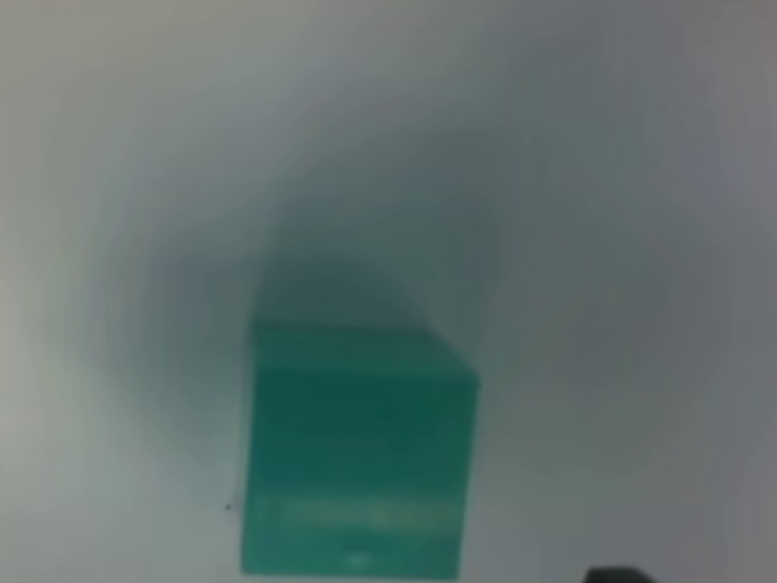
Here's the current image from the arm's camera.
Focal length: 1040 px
Query: Please check if the teal block at (x=362, y=422)'s width goes beyond 20 mm. Answer yes or no.
Result: yes
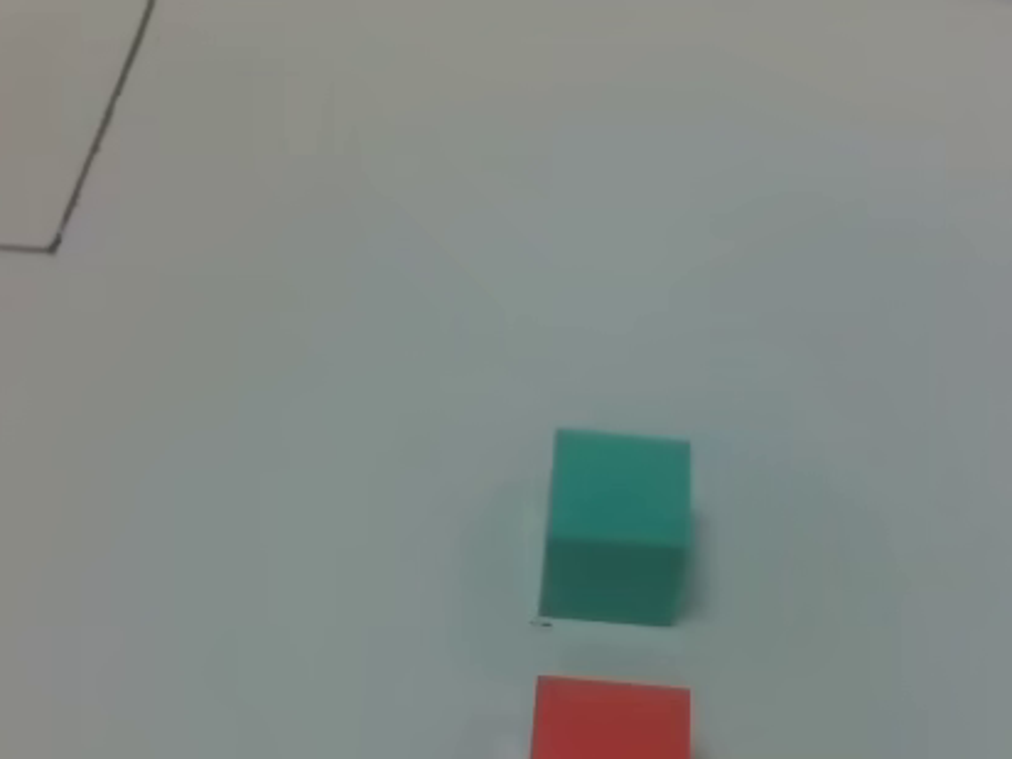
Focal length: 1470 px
Query: Please check if the teal cube at (x=615, y=561)'s width goes beyond 90 mm. Answer yes or no.
Result: no
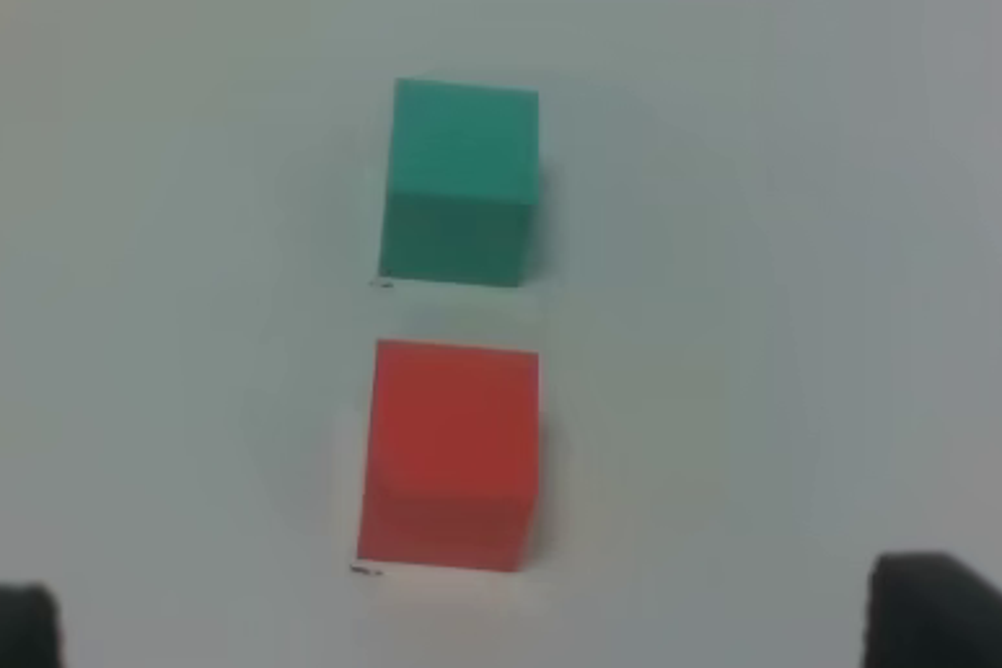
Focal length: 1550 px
Query: Please check if the red block at (x=454, y=407)'s width goes beyond 20 mm. Answer yes or no.
Result: yes
